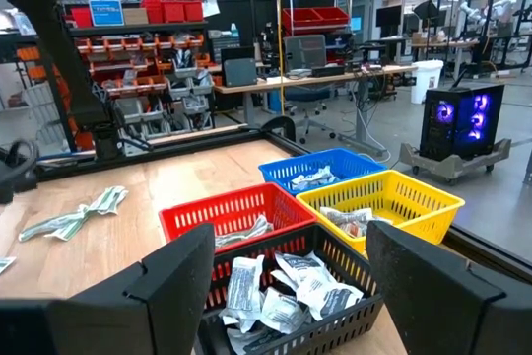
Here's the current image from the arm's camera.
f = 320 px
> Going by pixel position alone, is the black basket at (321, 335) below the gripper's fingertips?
Yes.
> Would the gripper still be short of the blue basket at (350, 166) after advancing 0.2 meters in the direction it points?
Yes.
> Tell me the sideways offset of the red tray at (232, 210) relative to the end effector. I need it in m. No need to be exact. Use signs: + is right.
-0.04
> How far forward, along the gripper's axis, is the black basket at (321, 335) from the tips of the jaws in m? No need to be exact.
0.09
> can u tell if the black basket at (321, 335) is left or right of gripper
right
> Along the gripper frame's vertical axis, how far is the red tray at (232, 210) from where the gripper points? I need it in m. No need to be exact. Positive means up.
-0.12
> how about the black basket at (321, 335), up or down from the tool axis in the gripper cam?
down
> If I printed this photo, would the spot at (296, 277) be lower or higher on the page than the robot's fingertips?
Lower.
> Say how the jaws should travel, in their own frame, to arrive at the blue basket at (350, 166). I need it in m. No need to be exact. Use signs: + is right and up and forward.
+0.13, -0.10, +0.38
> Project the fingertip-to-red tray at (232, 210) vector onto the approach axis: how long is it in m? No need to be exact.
0.27
